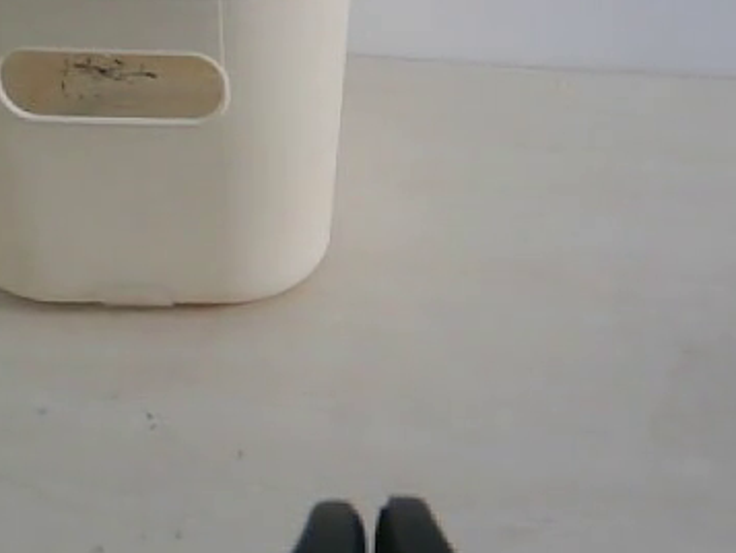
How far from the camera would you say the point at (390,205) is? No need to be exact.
Measured from the camera, the point at (390,205) is 51 centimetres away.
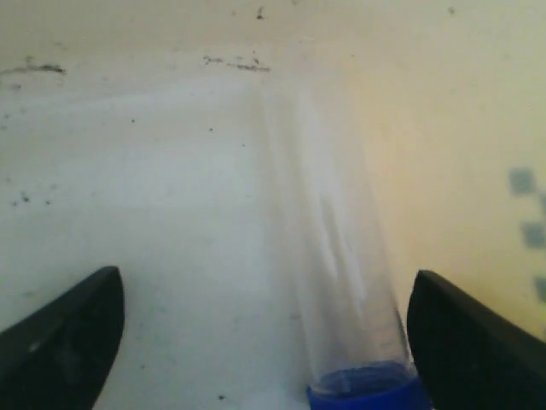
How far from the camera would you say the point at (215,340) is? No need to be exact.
Measured from the camera, the point at (215,340) is 13 centimetres away.
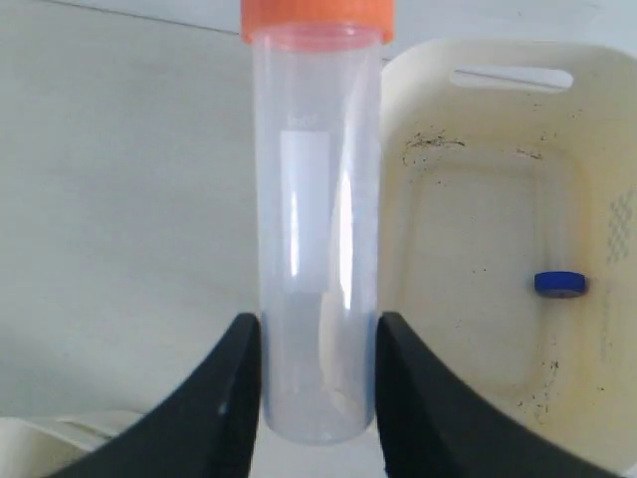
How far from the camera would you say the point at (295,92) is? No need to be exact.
Measured from the camera, the point at (295,92) is 10 centimetres away.
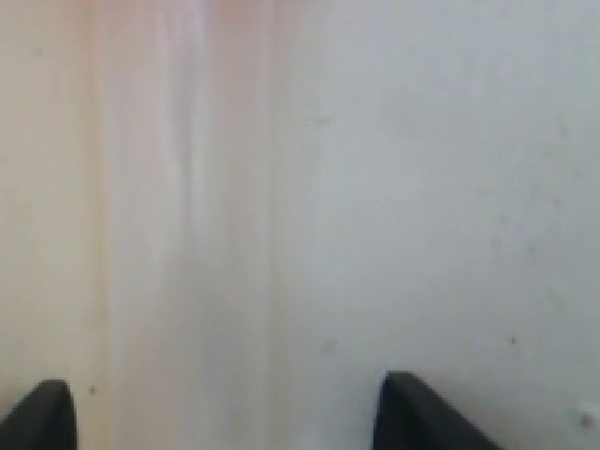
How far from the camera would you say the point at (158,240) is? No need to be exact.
Measured from the camera, the point at (158,240) is 12 centimetres away.
